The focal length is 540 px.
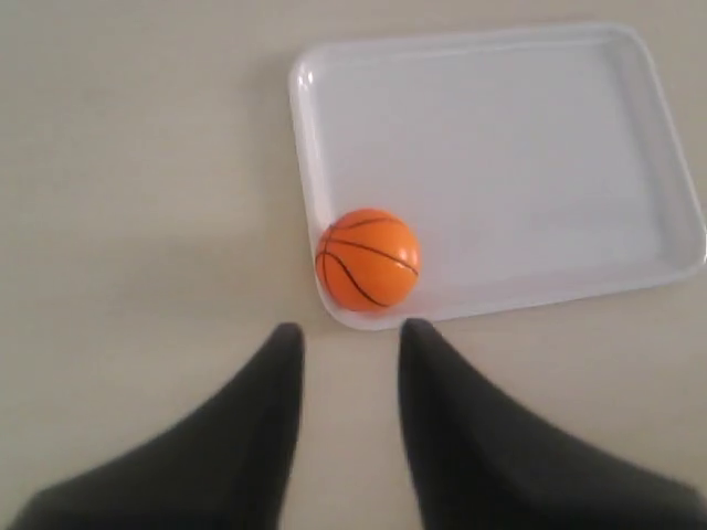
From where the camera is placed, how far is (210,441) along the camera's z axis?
7.0 centimetres

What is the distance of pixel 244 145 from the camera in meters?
0.350

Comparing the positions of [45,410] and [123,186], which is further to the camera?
[123,186]

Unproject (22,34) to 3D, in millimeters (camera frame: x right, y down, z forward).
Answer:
(-211, -132, 353)

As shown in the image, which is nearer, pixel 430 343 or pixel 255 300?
pixel 430 343

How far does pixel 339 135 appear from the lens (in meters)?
0.357

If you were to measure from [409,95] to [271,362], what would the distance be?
30.4 centimetres

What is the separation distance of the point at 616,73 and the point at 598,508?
0.404 metres

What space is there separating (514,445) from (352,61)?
335mm

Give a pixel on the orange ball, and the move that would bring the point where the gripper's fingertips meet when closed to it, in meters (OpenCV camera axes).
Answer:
(368, 260), offset (0.007, -0.022, 0.161)

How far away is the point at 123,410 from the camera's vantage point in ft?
0.999

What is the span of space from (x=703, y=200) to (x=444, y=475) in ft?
1.244

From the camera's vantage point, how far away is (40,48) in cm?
35.2

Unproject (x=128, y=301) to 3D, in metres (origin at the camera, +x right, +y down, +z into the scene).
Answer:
(-0.130, 0.036, 0.319)

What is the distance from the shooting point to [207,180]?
13.45 inches

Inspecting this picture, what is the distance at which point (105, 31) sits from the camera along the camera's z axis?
1.180 ft

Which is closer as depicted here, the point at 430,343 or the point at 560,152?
the point at 430,343

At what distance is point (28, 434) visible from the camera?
296 millimetres

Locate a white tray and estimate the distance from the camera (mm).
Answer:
(530,144), 370 mm
